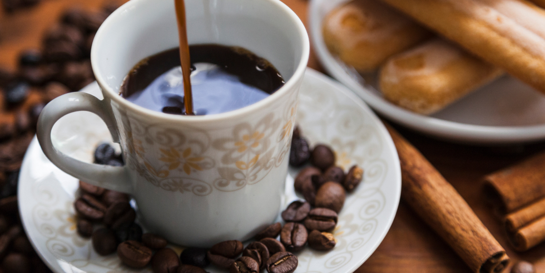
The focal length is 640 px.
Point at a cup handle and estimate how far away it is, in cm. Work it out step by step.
Location: (72, 163)
Opposite edges: (53, 100), (118, 191)
Span in pixels = √((118 - 53)² + (191 - 100)²) = 112 px
Actual span ≈ 3.2 cm
Distance = focal length × actual span / span in pixels = 640 × 3.2 / 112 = 18.3 cm
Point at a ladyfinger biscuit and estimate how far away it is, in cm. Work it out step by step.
Location: (433, 76)
Opposite edges: (378, 83), (498, 68)
Span in pixels = √((498 - 378)² + (83 - 68)²) = 121 px
Actual span ≈ 4.6 cm
Distance = focal length × actual span / span in pixels = 640 × 4.6 / 121 = 24.3 cm
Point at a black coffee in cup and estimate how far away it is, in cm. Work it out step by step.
Location: (207, 79)
Opposite edges: (121, 86), (281, 76)
Span in pixels = √((281 - 121)² + (86 - 76)²) = 160 px
Actual span ≈ 4.9 cm
Distance = focal length × actual span / span in pixels = 640 × 4.9 / 160 = 19.6 cm
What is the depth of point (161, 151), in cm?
16.7
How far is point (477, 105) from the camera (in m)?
0.259
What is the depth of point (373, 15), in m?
0.262
